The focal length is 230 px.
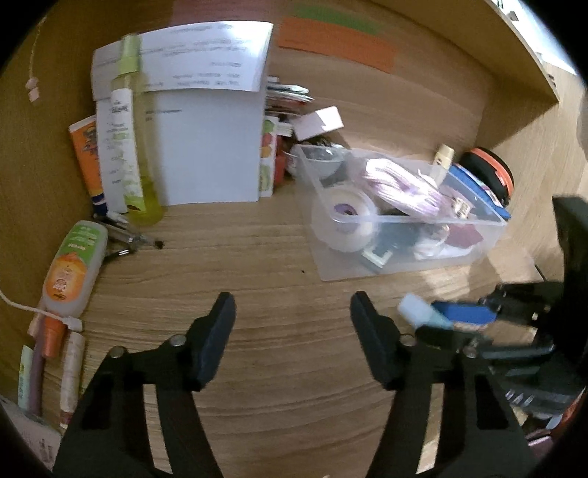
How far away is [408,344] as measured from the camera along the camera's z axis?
0.072m

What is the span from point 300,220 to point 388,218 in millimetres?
128

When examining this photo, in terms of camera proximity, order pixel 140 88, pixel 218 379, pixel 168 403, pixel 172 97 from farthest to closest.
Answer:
pixel 172 97 → pixel 140 88 → pixel 218 379 → pixel 168 403

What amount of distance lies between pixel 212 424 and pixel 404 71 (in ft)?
1.771

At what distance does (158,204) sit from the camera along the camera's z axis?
23.3cm

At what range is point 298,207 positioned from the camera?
0.956ft

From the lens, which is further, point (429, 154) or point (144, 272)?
point (429, 154)

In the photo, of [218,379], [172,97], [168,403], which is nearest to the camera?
[168,403]

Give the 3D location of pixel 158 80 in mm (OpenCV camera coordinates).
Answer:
(-132, -152, 149)

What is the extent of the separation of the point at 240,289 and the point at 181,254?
7.3 cm

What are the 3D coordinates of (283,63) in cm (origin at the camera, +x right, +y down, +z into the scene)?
(-1.7, -27.3, 27.7)

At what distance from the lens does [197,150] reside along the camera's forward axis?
0.753 ft

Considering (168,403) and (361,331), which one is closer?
(168,403)

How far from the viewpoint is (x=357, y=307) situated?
10.6 centimetres

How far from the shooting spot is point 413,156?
0.429m

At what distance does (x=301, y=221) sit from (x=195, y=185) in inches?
5.47

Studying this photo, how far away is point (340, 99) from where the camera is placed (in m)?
0.332

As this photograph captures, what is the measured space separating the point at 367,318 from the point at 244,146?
0.732 feet

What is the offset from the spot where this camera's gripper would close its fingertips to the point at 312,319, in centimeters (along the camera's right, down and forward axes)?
(1.5, 2.9, 3.9)

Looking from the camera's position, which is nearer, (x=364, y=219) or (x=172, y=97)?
(x=364, y=219)

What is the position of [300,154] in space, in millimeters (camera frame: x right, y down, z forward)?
(7, -94, 241)

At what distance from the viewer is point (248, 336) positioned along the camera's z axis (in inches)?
5.93

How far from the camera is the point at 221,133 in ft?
0.734

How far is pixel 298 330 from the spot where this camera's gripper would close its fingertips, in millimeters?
46

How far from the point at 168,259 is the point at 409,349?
20.7 cm

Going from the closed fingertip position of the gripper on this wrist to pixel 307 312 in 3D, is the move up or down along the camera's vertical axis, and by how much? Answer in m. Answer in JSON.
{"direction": "down", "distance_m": 0.024}

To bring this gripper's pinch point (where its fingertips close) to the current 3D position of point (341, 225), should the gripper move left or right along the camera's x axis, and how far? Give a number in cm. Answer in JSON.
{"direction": "right", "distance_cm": 3.3}
